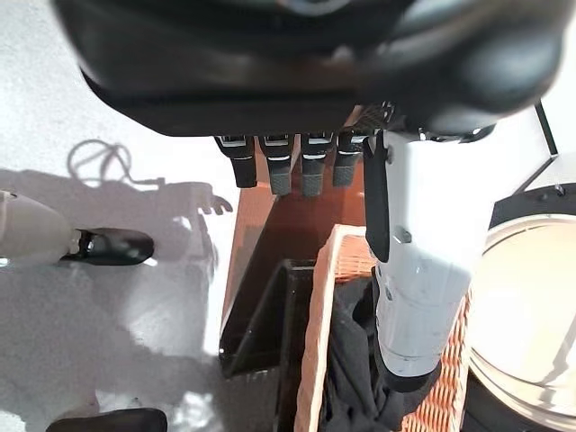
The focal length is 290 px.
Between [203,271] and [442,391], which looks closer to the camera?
[442,391]

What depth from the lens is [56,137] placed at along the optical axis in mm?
473

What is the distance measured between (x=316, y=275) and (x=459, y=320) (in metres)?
0.21

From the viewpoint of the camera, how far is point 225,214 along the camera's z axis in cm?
58.6

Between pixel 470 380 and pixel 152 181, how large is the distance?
601mm

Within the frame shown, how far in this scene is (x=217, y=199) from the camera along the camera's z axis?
1.909 ft

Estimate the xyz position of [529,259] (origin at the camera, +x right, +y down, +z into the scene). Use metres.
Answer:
(0.341, 0.070, 0.425)

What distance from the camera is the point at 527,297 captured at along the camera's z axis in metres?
0.43

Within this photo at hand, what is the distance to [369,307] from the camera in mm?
297

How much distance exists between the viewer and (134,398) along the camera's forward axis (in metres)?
0.48

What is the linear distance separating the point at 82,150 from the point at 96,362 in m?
0.35

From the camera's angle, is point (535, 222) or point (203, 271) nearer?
point (535, 222)

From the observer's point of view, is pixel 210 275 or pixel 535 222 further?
pixel 210 275

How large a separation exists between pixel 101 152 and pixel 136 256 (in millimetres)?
189

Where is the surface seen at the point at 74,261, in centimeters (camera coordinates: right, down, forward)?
(-34.2, 7.6, 44.8)

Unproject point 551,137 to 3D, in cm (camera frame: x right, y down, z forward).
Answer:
(113.9, -33.5, 129.4)

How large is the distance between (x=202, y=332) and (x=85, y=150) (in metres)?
0.38

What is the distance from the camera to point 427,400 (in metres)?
0.38

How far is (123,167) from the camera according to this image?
1.682 ft

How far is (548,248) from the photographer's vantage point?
1.341 feet

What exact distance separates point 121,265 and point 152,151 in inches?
8.20
